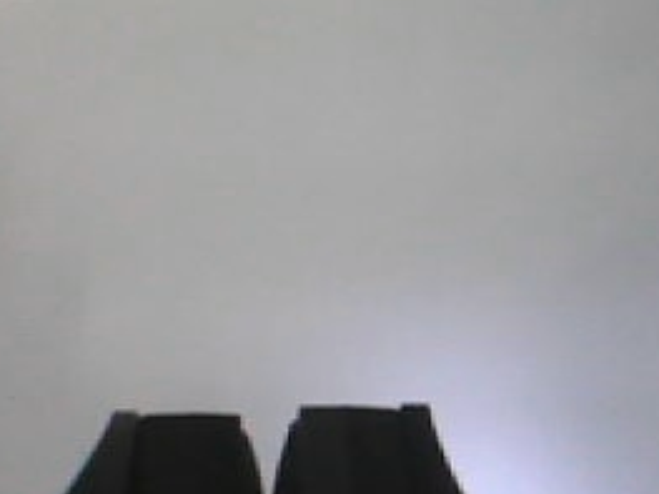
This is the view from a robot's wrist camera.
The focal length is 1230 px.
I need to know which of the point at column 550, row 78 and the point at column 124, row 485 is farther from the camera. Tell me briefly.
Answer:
The point at column 550, row 78 sits farther back.
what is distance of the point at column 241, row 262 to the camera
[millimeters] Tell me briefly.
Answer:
It's roughly 388 mm from the lens.
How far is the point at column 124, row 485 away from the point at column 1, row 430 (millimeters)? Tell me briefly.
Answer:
Roughly 330 mm.
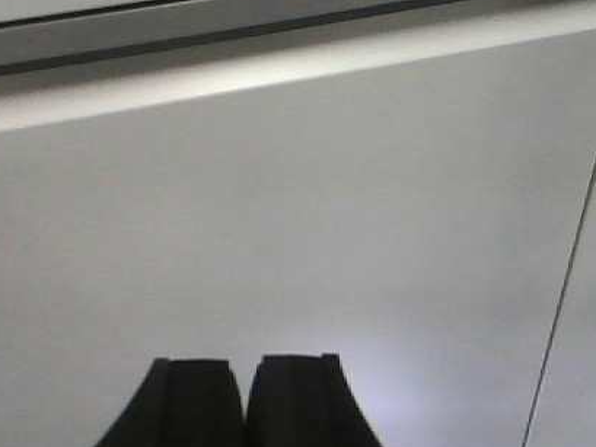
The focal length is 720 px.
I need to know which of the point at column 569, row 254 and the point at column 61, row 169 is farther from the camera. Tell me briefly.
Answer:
The point at column 569, row 254 sits farther back.
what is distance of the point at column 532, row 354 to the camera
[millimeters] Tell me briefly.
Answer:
It's roughly 503 mm from the lens.
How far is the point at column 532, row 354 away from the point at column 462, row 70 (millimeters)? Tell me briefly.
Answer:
Roughly 235 mm.
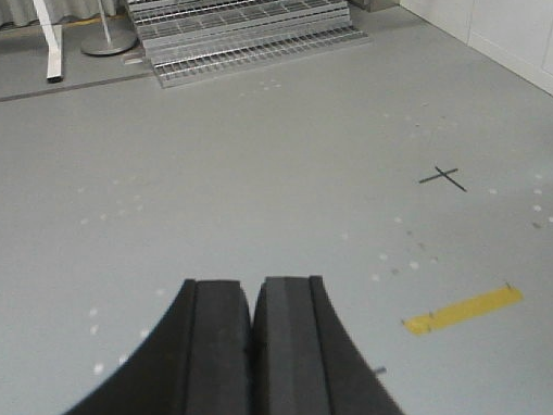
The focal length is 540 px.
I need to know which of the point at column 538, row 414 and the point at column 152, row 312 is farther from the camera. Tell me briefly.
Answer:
The point at column 152, row 312 sits farther back.
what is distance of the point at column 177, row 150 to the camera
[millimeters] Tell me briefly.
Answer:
It's roughly 1773 mm from the lens.
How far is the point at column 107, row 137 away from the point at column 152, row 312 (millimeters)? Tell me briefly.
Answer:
Roughly 867 mm.
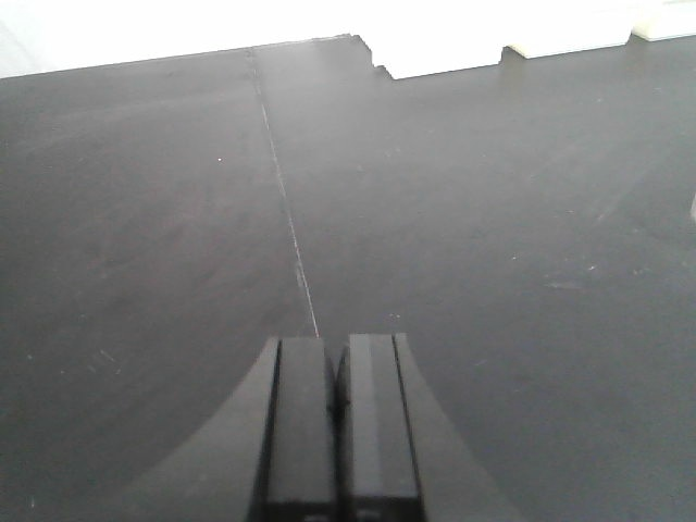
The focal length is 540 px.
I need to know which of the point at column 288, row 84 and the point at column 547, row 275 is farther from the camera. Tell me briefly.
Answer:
The point at column 288, row 84 sits farther back.
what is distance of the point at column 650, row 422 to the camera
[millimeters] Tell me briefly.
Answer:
It's roughly 251 mm from the lens.
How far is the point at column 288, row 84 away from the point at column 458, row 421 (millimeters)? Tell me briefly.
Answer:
Roughly 471 mm.
